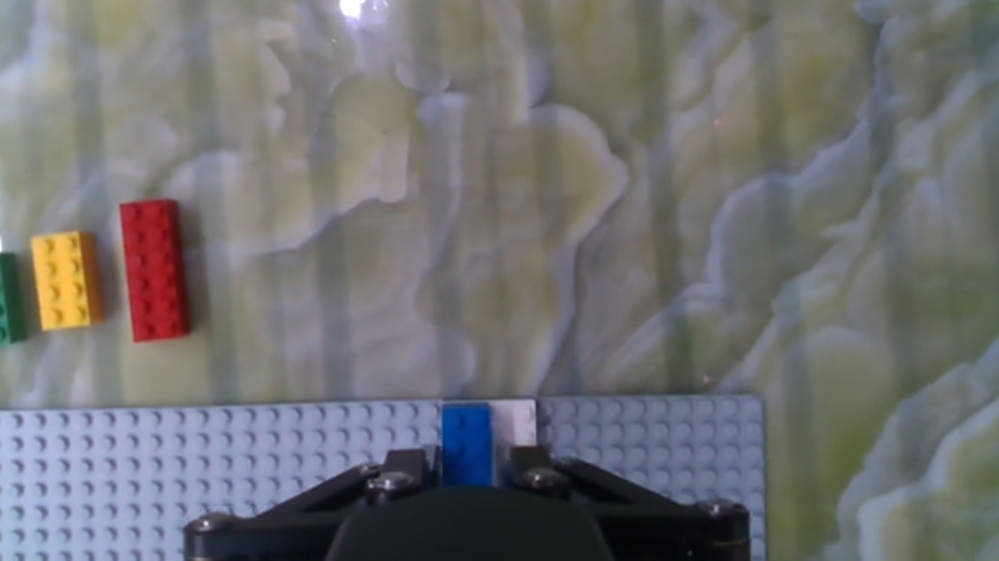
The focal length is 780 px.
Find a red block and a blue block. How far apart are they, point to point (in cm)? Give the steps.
Red block: at (150, 217), depth ≈ 26.2 cm
Blue block: at (467, 431), depth ≈ 25.8 cm
Offset across the image ≈ 12.8 cm
Depth offset = 26.2 - 25.8 = 0.4 cm
Distance = √(offset across the image² + depth offset²) = √(12.8² + 0.4²) = 12.8 cm
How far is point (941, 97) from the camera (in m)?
0.278
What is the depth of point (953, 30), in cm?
27.8
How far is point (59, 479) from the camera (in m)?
0.268
